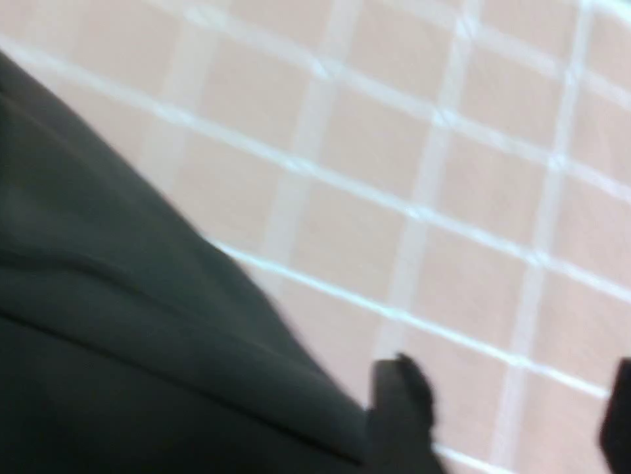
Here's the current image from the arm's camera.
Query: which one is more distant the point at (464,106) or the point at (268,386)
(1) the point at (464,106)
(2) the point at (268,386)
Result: 1
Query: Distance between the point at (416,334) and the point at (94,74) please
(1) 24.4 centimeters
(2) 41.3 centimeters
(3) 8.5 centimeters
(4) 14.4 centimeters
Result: 4
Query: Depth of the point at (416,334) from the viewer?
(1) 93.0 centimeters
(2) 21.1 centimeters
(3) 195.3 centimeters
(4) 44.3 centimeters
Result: 2
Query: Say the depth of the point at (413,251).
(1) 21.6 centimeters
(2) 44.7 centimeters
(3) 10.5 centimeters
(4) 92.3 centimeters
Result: 1
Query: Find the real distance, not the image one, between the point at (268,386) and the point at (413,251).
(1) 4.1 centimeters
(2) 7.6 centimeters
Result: 2
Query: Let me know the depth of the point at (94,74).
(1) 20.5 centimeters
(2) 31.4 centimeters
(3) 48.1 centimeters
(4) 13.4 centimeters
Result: 1
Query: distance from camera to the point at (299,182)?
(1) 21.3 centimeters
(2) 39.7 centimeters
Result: 1
